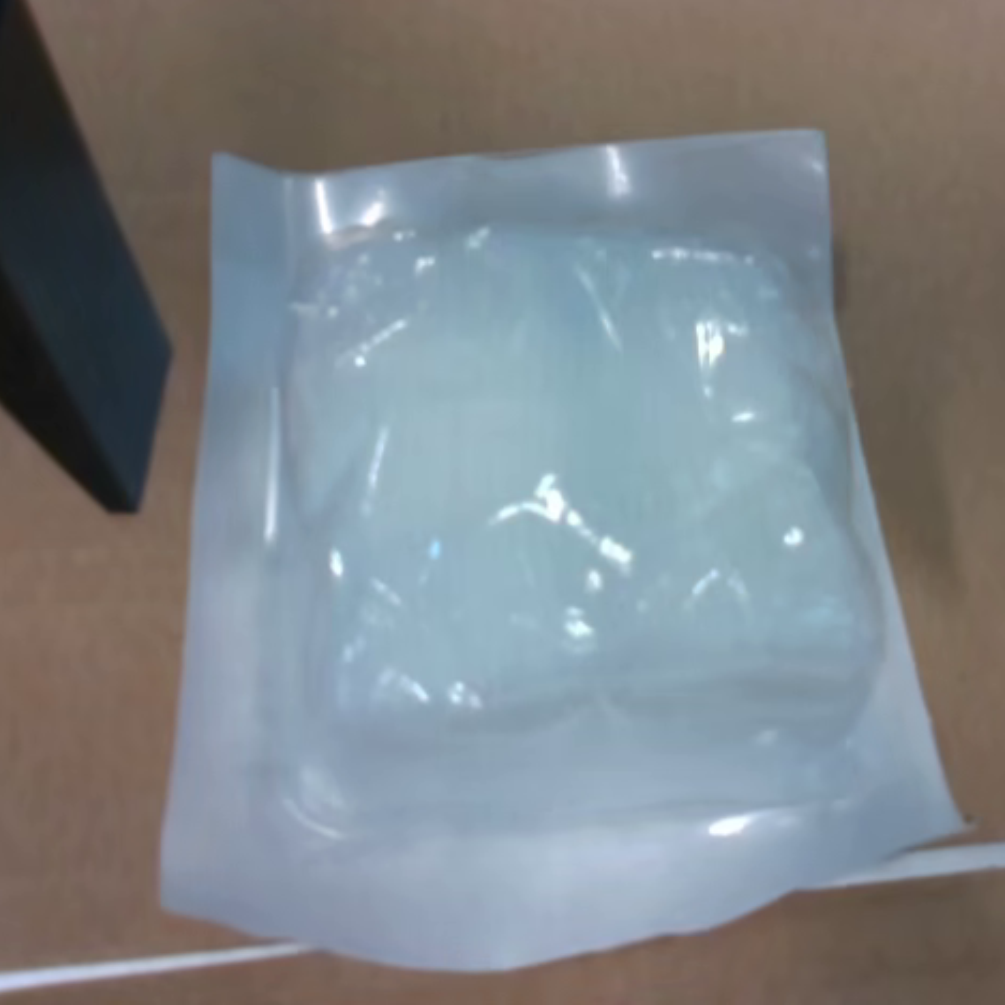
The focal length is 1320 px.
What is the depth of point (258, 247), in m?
0.148
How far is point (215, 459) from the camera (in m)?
0.134
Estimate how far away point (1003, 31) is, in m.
0.174
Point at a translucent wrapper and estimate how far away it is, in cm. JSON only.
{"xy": [551, 682], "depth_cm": 10.1}
